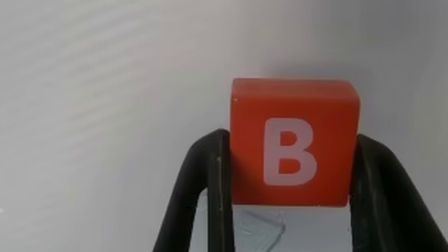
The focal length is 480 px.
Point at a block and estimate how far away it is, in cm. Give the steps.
Pixel: (295, 115)
Edges: (229, 141), (355, 143)
Apparent size = √((355 - 229)² + (143 - 141)²) = 126 px
True size ≈ 3.0 cm
Distance = focal length × true size / apparent size = 480 × 3.0 / 126 = 11.4 cm
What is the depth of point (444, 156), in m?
0.175
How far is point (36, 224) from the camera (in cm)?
19.3
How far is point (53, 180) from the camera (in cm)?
18.3
